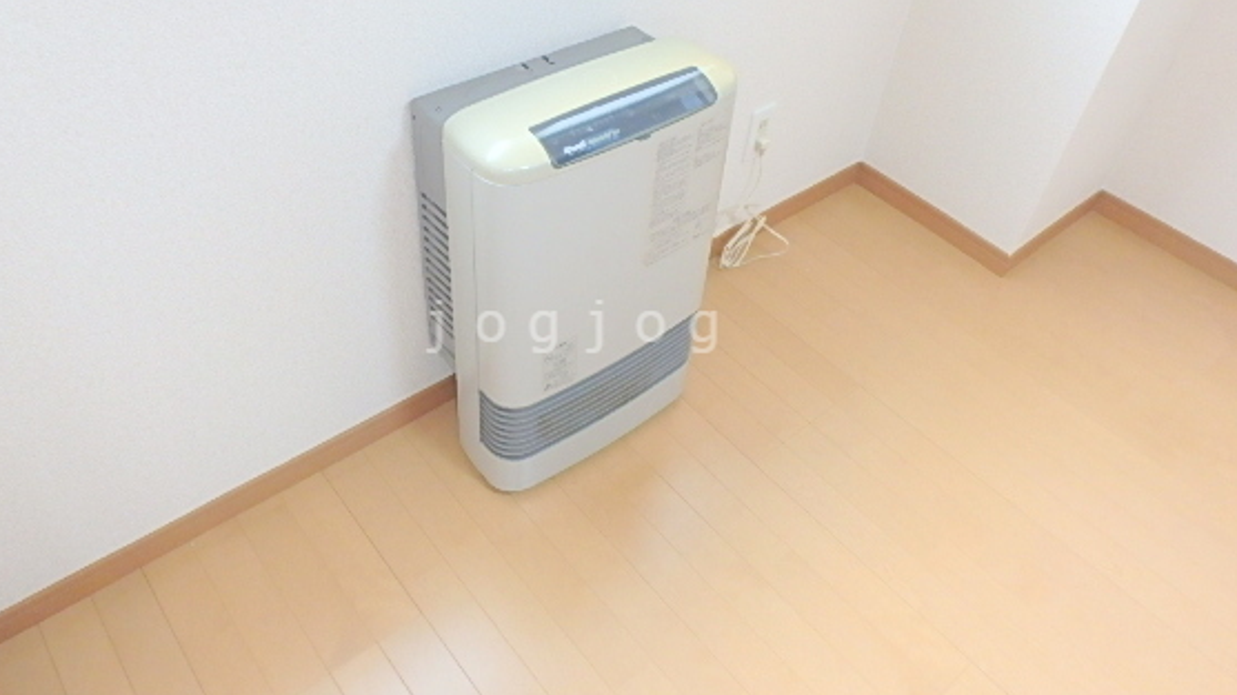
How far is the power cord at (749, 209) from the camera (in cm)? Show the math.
Endpoints: (770, 107), (739, 267)
True span ≈ 35.4 cm
Apparent span = √((770 - 739)² + (267 - 107)²) = 163 px
Focal length ≈ 860 px
Depth = focal length × true span / apparent span = 860 × 35.4 / 163 = 186.8 cm
